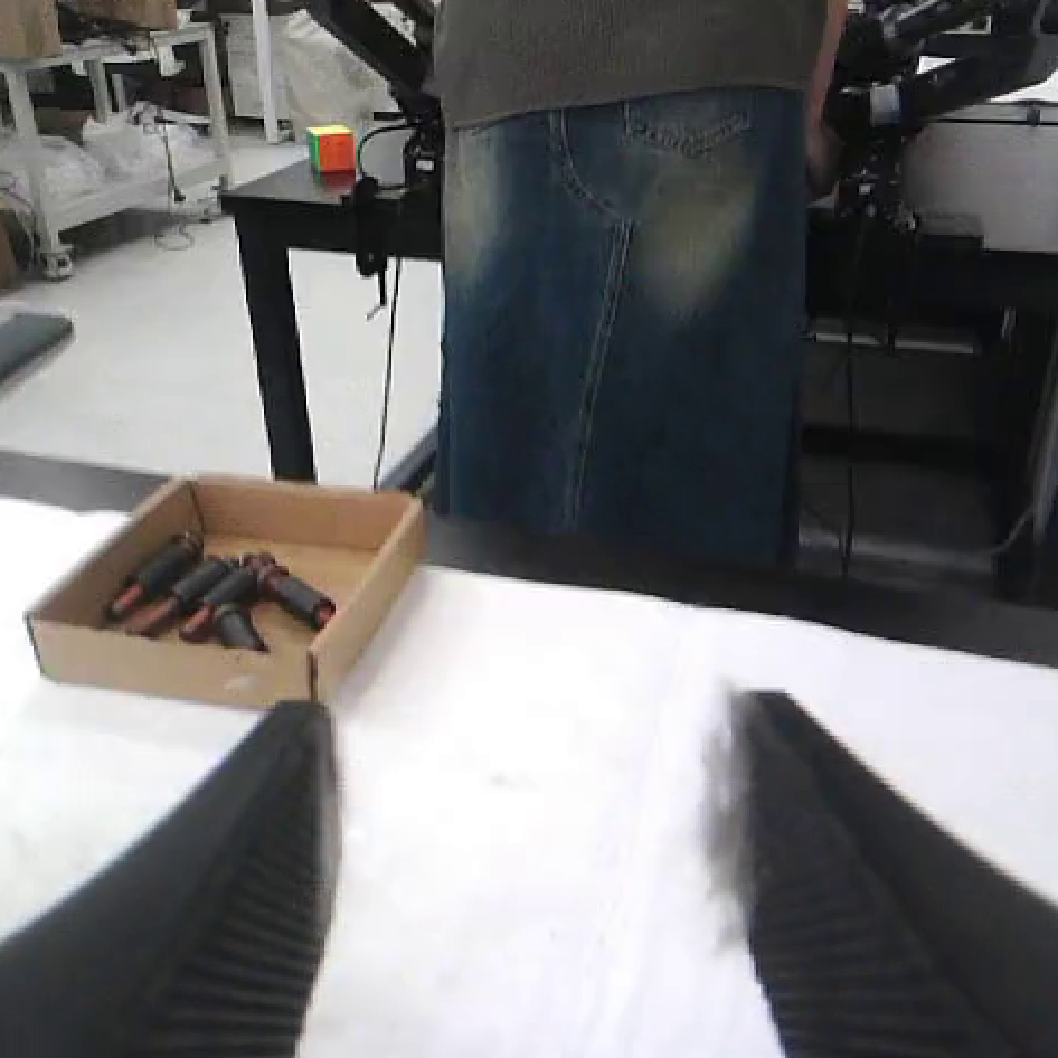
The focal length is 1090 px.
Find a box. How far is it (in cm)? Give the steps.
Location: (146, 645)
Endpoints: (64, 577), (392, 606)
Size in the image = √((392 − 64)² + (606 − 577)²) = 329 px
Physical size ≈ 16.8 cm
Distance from the camera = focal length × physical size ÷ size in the image = 1090 × 16.8 ÷ 329 = 55.7 cm
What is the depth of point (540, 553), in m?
0.662
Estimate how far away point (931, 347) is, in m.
2.543
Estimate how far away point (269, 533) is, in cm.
66.8
